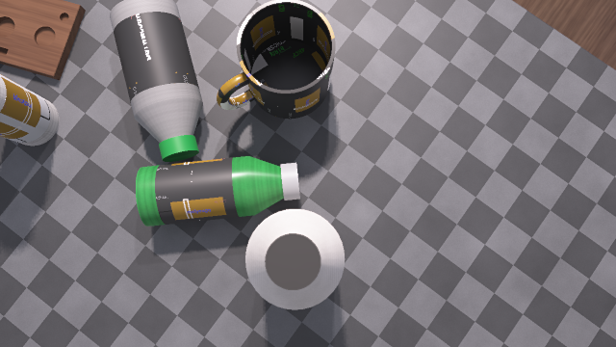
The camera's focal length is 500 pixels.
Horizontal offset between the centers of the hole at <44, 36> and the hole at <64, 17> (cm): 2.4
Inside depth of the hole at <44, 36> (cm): 0.4
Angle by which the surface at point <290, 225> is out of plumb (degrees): 29
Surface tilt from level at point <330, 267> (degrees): 61
